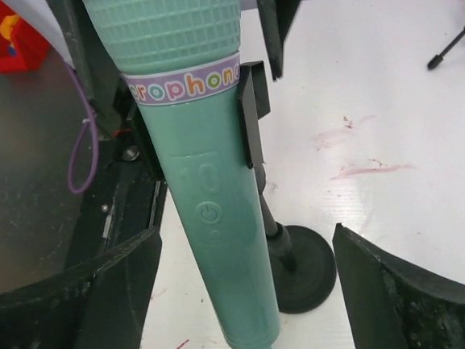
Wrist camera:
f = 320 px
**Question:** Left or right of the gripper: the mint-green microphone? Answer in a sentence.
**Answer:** That's left.

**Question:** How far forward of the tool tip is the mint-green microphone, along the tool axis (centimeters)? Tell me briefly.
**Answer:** 2.1 cm more.

